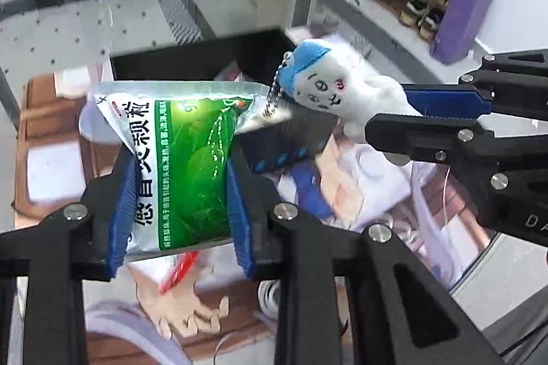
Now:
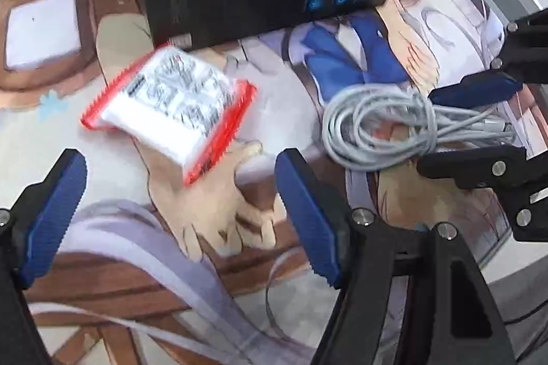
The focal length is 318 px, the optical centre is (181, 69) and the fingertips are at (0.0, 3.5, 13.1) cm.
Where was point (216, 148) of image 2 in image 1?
[181, 272]
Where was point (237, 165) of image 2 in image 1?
[196, 281]
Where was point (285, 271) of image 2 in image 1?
[227, 346]
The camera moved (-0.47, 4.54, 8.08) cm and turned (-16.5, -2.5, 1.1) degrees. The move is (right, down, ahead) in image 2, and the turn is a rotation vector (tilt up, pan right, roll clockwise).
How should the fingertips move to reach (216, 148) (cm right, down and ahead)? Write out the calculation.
Same point in image 1: (181, 272)
Lens distortion: significant, but it mostly cancels in the depth
With the camera's turn undone = (181, 272) rotated by (16.5, 2.5, -1.1) degrees = (197, 160)
Disparity in x = 197 - 216 = -19 px
Pixels from centre = 197 - 181 = 16 px
Depth = (focal length * move right - pixels from centre * move ahead) / disparity = (318 * (-0.47) - 16 * 8.08) / (-19) = (-149.46 - 129.28) / (-19) = -278.74 / (-19) = 14.7 cm
Right of the camera ~ 1.7 cm
Down from the camera ~ 3.8 cm
From the fingertips = (right, down, depth) - fingertips = (1.7, 3.8, 14.7) - (0.0, 3.5, 13.1) = (1.7, 0.3, 1.6) cm
Would the fingertips close on that exact spot? maybe
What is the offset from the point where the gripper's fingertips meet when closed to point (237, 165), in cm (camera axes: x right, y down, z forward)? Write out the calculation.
Same point in image 1: (196, 281)
Lens distortion: too large to triangulate
Estimated depth ~ 14.7 cm
Right of the camera ~ 2.7 cm
Down from the camera ~ 4.6 cm
From the fingertips = (right, down, depth) - fingertips = (2.7, 4.6, 14.7) - (0.0, 3.5, 13.1) = (2.7, 1.1, 1.6) cm
Would the fingertips close on that exact spot? maybe
